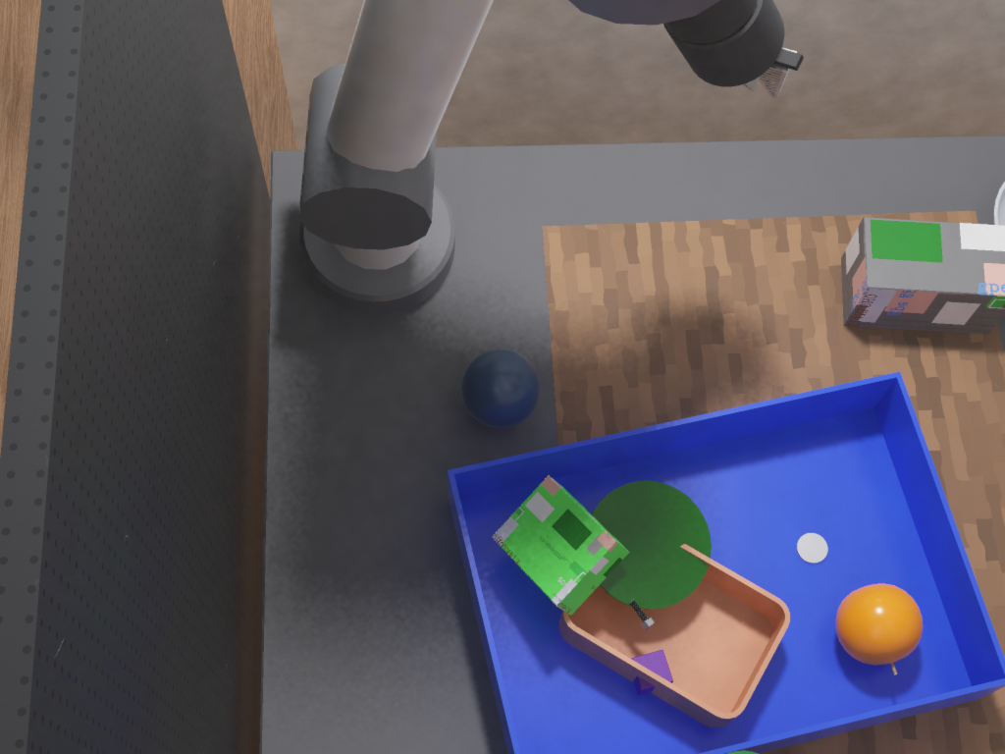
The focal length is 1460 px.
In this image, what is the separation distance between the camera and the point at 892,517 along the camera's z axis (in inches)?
48.26

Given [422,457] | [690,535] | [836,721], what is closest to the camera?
[836,721]

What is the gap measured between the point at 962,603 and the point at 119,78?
0.768m

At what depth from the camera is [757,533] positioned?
47.92 inches

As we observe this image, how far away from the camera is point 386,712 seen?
1157 millimetres

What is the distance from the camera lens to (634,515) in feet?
3.806

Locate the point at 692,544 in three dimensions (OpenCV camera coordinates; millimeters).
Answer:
(151, 133, 1161)

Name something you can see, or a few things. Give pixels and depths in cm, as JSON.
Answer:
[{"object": "bin", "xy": [693, 639], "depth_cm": 117.9}, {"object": "bolt", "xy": [642, 615], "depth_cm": 113.7}]

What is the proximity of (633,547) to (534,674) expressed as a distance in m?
0.130

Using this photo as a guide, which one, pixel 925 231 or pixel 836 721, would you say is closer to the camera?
pixel 836 721

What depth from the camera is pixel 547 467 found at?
1.196 meters

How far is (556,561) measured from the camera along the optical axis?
44.09 inches

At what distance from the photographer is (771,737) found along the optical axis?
3.557 ft

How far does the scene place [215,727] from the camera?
101.7 cm

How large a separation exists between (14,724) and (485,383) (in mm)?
668

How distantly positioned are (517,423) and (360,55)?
35.6cm

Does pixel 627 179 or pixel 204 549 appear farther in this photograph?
pixel 627 179

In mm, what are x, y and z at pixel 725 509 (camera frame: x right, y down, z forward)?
(187, 111, 1224)
